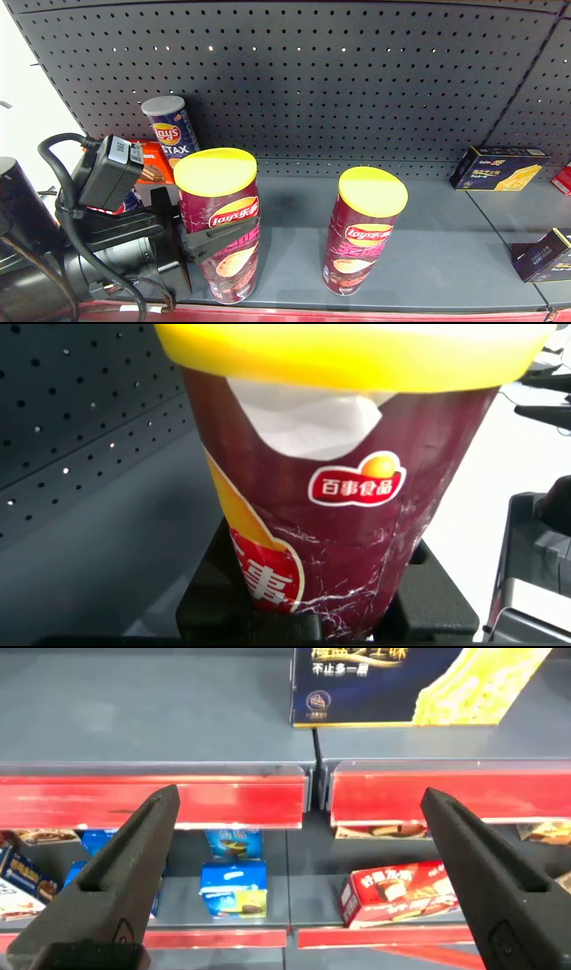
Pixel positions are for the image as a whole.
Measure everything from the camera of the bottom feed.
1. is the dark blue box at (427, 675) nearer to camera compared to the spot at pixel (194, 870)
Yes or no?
Yes
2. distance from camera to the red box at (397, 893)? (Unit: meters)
Around 0.499 m
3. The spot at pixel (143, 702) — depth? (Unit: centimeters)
Around 25.2 cm
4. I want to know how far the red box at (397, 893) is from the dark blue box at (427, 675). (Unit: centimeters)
Around 37.7 cm
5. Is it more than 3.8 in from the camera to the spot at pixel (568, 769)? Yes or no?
Yes
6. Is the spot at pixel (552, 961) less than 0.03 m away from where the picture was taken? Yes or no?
No
